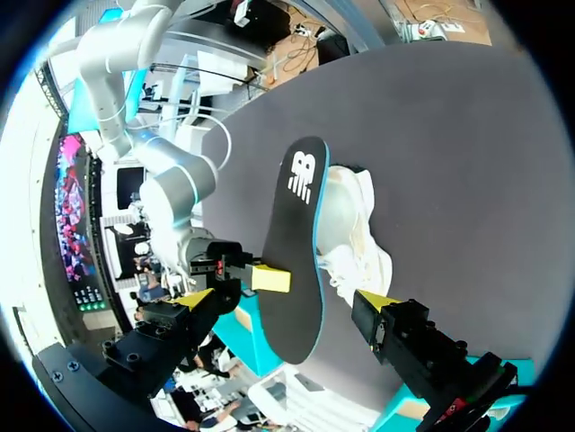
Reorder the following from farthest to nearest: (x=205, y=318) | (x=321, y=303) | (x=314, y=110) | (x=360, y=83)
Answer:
(x=314, y=110), (x=360, y=83), (x=321, y=303), (x=205, y=318)

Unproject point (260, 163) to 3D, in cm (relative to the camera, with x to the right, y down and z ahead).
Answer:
(-7.7, -17.6, 56.7)

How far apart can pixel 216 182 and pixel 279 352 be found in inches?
13.41

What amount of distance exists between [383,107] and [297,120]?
22.7 centimetres

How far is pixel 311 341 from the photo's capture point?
0.165m

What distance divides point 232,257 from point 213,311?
141 millimetres

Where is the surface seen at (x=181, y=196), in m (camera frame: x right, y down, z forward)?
(-0.195, -0.044, 0.317)

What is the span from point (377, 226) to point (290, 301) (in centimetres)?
23.9

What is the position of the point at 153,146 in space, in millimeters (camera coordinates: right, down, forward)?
(-329, -183, 361)

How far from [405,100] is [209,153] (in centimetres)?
85.0

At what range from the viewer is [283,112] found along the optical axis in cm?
47.8

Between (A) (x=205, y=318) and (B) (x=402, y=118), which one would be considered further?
(B) (x=402, y=118)

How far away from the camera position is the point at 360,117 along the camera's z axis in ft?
1.076

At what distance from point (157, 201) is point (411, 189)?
18.17 inches

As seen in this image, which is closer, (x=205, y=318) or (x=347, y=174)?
(x=205, y=318)

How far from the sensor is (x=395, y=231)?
12.18 inches

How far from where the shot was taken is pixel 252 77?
1.627 meters

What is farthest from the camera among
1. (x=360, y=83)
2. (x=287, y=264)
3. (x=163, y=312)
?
(x=360, y=83)

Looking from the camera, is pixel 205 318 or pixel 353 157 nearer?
pixel 205 318

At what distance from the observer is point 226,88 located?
1.746m

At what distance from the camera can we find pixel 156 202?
0.297 metres

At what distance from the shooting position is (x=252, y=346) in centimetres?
64.7

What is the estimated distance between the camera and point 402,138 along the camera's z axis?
0.276 m
